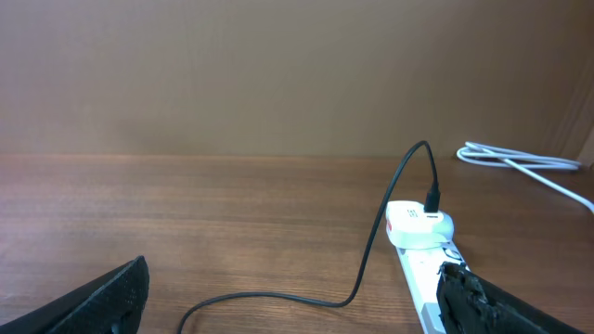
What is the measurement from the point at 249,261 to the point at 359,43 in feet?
1.38

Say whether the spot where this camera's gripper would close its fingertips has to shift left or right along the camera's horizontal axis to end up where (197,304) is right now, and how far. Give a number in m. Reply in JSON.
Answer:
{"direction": "left", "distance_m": 0.098}

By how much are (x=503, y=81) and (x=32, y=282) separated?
2.548 ft

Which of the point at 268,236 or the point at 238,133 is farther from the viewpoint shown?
the point at 238,133

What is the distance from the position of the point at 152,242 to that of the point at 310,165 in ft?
1.04

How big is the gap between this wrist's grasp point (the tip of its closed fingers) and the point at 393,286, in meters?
0.27

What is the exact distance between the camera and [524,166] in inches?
22.38

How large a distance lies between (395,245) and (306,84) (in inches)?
13.88

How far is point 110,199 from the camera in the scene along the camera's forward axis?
49.4 cm

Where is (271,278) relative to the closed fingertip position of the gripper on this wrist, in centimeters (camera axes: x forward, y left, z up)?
(24.1, 2.5, -9.1)

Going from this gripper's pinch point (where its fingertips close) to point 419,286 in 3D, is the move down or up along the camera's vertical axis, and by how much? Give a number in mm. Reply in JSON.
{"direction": "down", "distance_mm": 84}

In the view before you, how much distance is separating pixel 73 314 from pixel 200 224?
1.238 ft

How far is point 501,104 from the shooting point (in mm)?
578

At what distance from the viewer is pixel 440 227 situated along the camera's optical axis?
33.1 cm

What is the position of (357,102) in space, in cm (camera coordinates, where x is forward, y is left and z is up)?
(59.1, -12.5, 12.5)

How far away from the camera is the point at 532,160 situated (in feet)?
1.91

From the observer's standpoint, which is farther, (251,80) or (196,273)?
(251,80)

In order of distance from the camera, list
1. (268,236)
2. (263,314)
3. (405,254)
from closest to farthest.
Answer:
(263,314) < (405,254) < (268,236)

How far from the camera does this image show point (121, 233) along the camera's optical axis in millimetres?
412

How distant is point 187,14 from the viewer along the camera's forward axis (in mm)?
534

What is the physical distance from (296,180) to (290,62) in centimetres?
22.1

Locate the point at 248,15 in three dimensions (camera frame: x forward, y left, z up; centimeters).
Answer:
(53.0, 8.1, 26.7)

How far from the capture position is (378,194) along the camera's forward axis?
49.7cm

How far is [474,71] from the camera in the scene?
0.55 meters

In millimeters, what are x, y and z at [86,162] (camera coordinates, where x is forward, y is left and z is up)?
(622, 432, 7)

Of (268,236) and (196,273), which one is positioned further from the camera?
(268,236)

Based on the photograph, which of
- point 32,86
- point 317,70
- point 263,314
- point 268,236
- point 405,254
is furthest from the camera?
point 32,86
